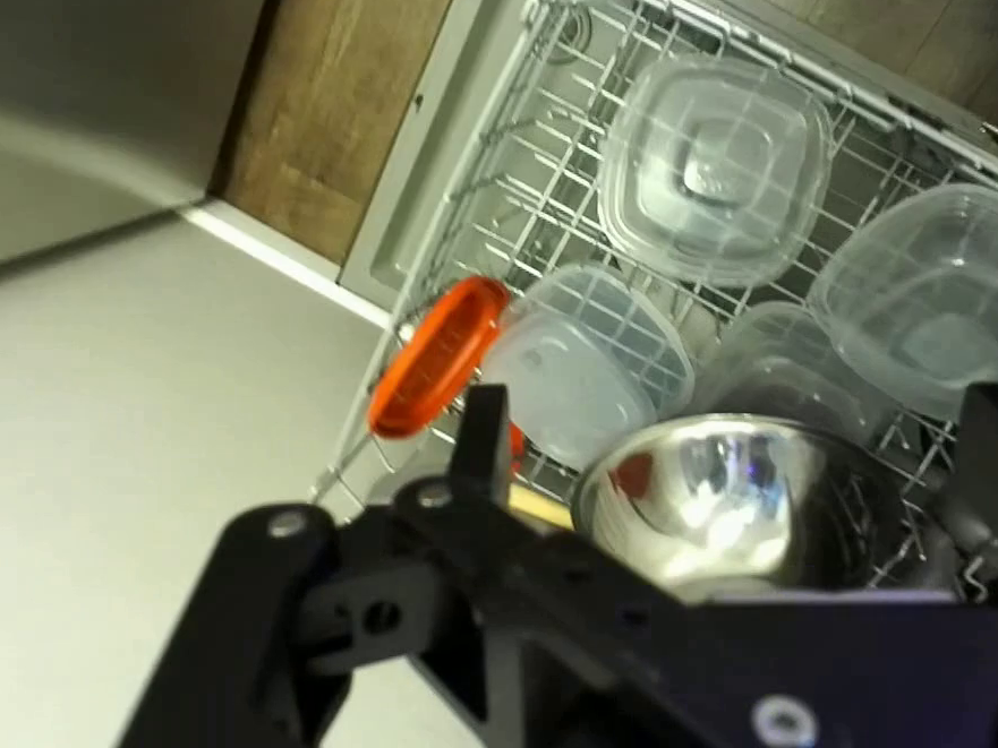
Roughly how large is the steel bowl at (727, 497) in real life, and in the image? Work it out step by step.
Physical span ≈ 26.8 cm
Edge pixels: (572, 510), (898, 496)
Apparent span = √((898 − 572)² + (510 − 496)²) = 326 px
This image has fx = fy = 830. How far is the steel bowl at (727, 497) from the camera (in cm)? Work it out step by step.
Depth = focal length × physical span ÷ apparent span = 830 × 26.8 ÷ 326 = 68.2 cm
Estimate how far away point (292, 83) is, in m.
1.29
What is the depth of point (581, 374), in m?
0.66
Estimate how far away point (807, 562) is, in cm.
64.2
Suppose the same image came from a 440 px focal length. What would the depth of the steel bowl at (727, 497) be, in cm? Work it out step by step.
Depth = focal length × physical span ÷ apparent span = 440 × 26.8 ÷ 326 = 36.2 cm
